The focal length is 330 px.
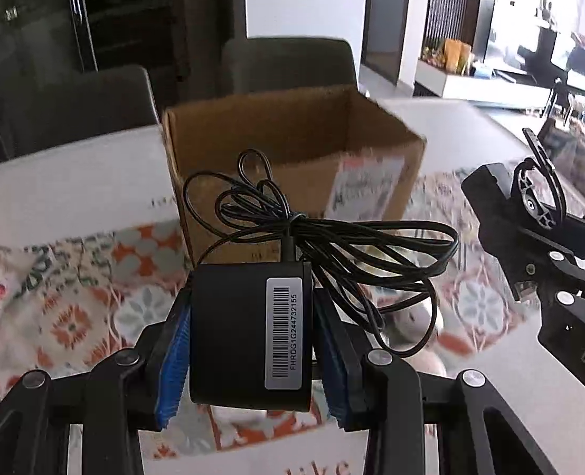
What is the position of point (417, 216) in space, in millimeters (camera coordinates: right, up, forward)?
(186, 29, 454)

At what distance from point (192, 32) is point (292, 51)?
2.984ft

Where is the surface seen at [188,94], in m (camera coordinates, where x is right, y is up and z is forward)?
(-0.553, 0.774, 1.573)

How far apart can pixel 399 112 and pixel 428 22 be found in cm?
236.0

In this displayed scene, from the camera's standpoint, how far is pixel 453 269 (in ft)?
1.269

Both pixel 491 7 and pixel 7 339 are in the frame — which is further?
pixel 491 7

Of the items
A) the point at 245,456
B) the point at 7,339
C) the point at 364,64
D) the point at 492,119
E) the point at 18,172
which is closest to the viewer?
the point at 245,456

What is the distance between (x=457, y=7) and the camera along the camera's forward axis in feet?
6.935

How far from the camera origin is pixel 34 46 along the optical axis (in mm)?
953

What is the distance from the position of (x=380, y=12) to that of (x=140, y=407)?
418.0cm

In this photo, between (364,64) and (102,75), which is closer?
(102,75)

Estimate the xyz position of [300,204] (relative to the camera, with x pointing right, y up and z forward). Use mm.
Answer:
(7, 29, 285)

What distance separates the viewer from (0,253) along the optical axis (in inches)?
11.20

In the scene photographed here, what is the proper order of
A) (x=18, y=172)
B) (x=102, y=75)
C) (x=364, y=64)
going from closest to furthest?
(x=18, y=172) → (x=102, y=75) → (x=364, y=64)

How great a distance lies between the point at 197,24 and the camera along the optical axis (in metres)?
1.305

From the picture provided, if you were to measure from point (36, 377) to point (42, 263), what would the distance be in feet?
1.290

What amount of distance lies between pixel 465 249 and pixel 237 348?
0.406m

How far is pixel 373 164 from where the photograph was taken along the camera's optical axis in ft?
0.935

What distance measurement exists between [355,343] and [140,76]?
707 mm

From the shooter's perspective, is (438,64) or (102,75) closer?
(102,75)

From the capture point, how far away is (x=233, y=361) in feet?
0.332

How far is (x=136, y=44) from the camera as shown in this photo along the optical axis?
2.554 metres

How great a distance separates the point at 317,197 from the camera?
11.27 inches
